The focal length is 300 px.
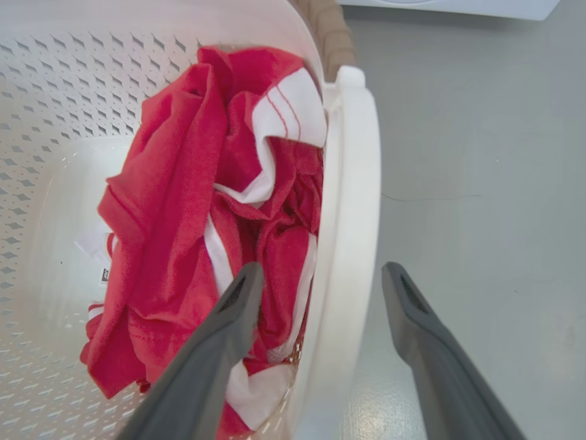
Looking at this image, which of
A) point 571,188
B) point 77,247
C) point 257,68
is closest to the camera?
point 257,68

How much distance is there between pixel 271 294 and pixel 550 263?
7.76 inches

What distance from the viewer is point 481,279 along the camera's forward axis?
19.9 cm

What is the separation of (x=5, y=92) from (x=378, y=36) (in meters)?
0.265

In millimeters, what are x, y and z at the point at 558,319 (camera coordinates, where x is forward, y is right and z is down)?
(185, 183, 68)

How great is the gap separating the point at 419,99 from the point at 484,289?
14.7 cm

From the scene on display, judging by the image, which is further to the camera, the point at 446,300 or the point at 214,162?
the point at 446,300

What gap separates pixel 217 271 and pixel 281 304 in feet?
0.106

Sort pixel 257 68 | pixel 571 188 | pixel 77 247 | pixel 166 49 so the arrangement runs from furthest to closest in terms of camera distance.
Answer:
pixel 77 247 → pixel 571 188 → pixel 166 49 → pixel 257 68

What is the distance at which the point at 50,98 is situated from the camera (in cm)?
20.8

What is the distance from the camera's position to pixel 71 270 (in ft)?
0.829

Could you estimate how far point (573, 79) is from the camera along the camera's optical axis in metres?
0.199

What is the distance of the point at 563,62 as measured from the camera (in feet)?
0.660

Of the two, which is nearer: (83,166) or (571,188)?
(571,188)

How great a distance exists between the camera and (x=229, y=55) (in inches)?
4.89

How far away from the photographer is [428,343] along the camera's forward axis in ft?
0.225

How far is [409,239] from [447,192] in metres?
0.045

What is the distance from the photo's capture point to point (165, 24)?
0.442 ft

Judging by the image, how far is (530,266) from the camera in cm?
19.3

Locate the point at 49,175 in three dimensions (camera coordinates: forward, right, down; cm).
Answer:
(25.5, -20.1, -3.7)

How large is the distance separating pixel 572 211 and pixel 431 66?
14.8 centimetres

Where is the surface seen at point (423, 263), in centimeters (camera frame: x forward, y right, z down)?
(20.6, 9.4, 3.2)
